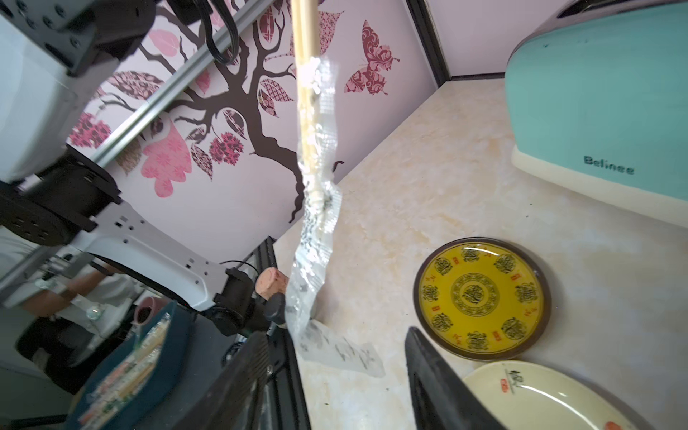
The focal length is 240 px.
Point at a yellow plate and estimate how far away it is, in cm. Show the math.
Position in the image: (481, 291)
Endpoints: (477, 359), (486, 238)
Apparent span = √((486 − 477)² + (359 − 238)²) = 121 px
True span ≈ 14.5 cm
Depth = focal length × true span ÷ apparent span = 240 × 14.5 ÷ 121 = 28.8 cm
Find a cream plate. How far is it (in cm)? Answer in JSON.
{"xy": [531, 396], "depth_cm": 22.6}
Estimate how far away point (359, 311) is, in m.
0.402
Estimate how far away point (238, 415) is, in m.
0.072
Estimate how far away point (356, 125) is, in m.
0.748
